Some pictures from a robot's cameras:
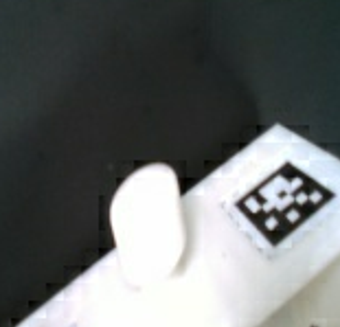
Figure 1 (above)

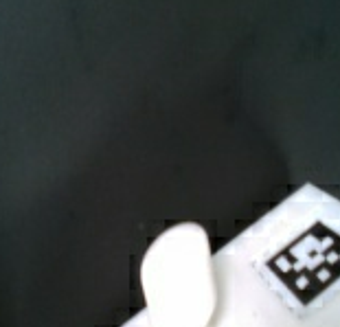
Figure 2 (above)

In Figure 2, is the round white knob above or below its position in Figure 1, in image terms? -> below
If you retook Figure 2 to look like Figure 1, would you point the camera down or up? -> down
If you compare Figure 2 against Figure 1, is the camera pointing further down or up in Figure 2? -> up
